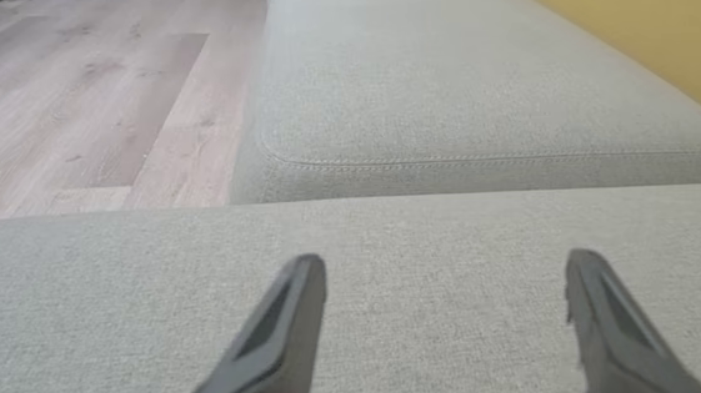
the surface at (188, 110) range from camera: 163.3 centimetres
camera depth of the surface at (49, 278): 36.1 centimetres
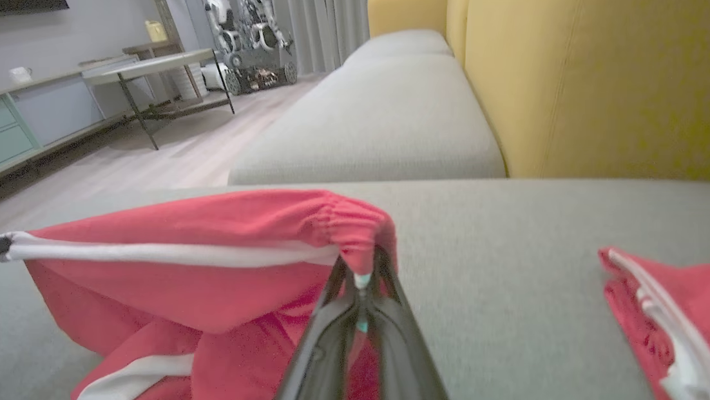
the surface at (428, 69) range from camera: 112.0 centimetres
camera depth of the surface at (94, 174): 180.1 centimetres
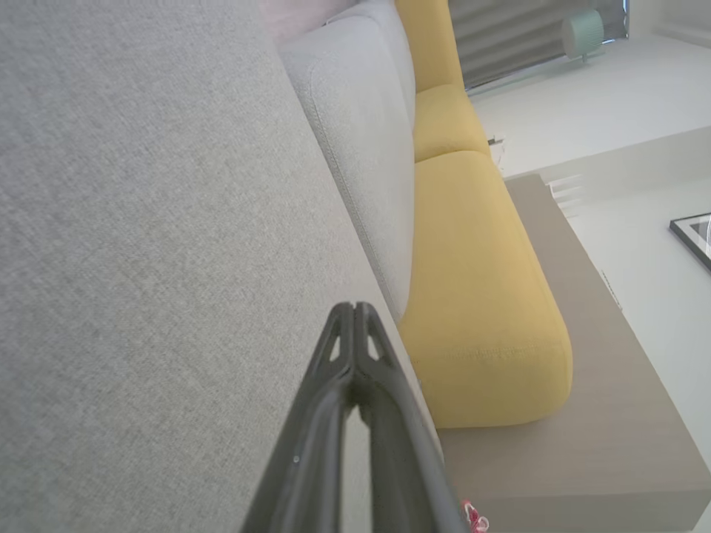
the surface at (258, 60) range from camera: 30.8 centimetres
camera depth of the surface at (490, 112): 272.4 centimetres
